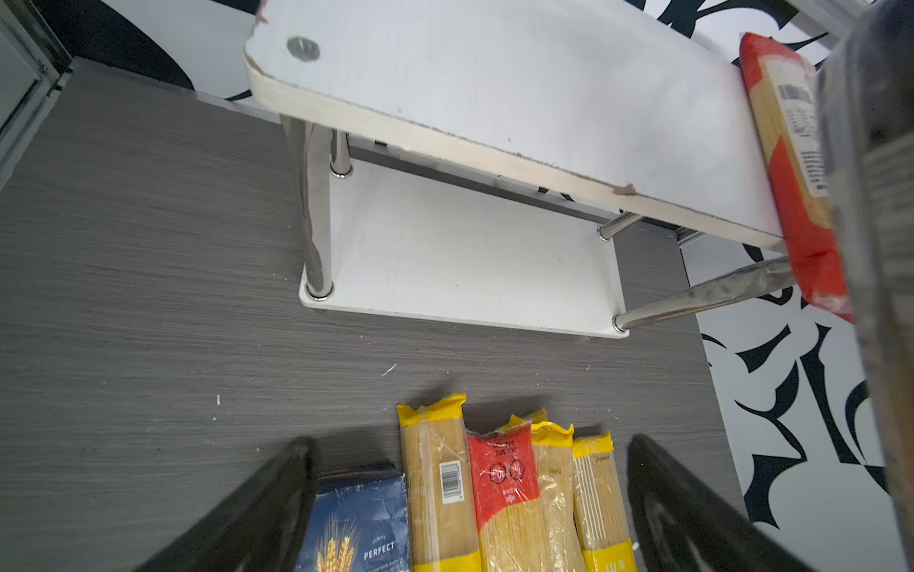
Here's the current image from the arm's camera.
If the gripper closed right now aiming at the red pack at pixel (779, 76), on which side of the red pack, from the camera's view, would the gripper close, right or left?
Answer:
left
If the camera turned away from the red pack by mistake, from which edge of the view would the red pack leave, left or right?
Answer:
right
